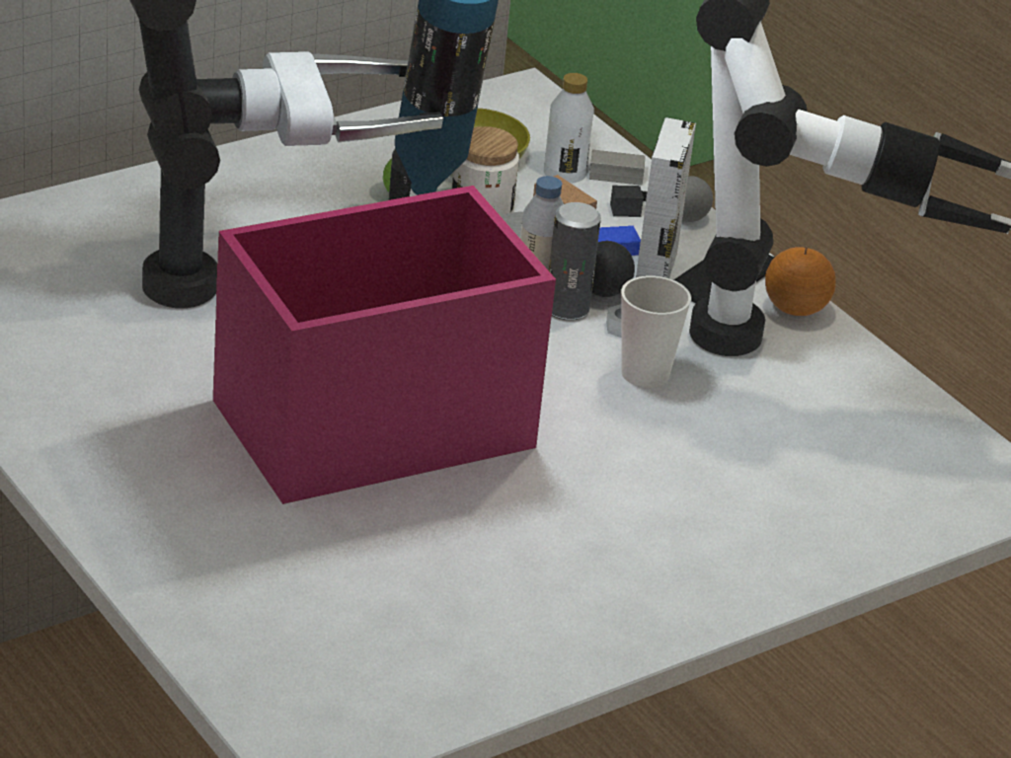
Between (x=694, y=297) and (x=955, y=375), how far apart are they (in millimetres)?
1426

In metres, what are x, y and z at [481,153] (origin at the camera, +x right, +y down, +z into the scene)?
(-0.029, -0.271, 3.464)

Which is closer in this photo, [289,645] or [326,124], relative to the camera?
[289,645]

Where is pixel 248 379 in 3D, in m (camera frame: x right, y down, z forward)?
(-0.272, 0.001, 3.048)

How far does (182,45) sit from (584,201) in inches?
23.81

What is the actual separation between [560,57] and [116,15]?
1989mm

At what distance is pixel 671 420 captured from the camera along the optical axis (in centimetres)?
321.2

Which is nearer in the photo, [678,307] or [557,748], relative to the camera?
[678,307]

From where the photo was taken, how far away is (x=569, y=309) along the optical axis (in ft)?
10.99

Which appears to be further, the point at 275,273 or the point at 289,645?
the point at 275,273

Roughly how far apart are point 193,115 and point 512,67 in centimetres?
233.8

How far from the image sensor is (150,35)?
3.12m

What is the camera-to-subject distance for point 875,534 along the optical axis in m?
3.07

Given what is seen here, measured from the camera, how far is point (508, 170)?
3.48m

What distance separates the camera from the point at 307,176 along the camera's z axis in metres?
3.58

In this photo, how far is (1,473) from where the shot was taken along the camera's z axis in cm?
303.5

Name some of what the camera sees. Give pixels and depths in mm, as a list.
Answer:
- bottle (570, 130): 3576 mm
- jar (491, 168): 3471 mm

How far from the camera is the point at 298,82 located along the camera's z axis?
3.23 m
